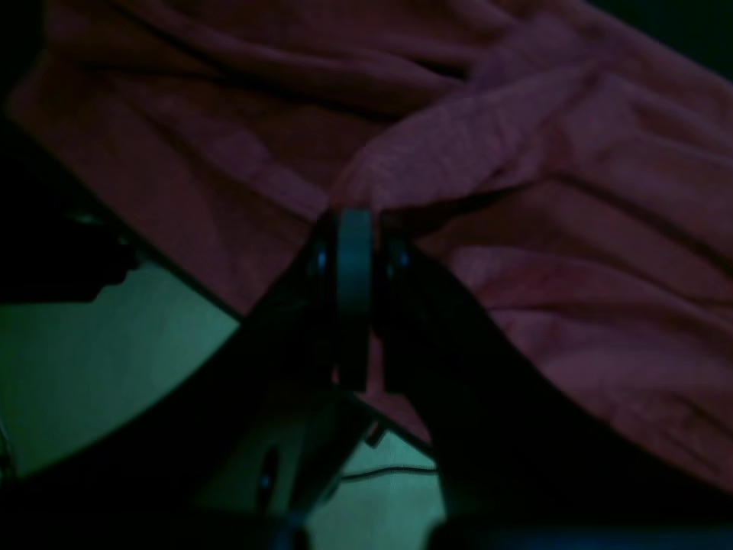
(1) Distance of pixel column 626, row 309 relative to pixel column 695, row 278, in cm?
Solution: 2.5 cm.
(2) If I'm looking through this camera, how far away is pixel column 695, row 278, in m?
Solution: 0.153 m.
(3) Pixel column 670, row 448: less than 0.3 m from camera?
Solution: Yes.
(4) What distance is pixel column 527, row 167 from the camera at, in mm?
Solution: 157 mm.
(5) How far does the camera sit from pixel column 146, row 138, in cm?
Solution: 22.2 cm.
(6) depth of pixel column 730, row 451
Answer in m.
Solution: 0.157 m.
